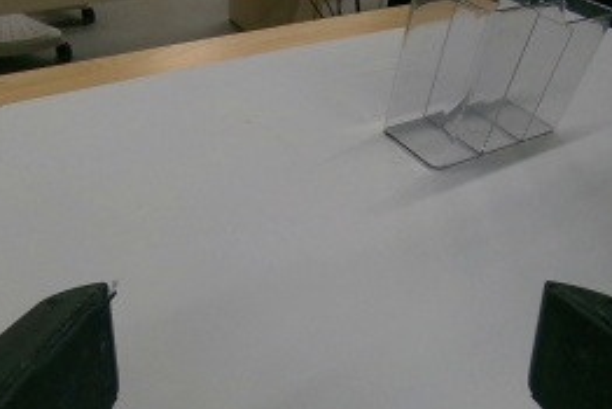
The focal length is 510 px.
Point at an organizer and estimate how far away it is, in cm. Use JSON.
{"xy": [496, 57], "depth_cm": 28.7}
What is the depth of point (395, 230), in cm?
29.4
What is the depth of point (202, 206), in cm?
30.0
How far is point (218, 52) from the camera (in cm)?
48.8
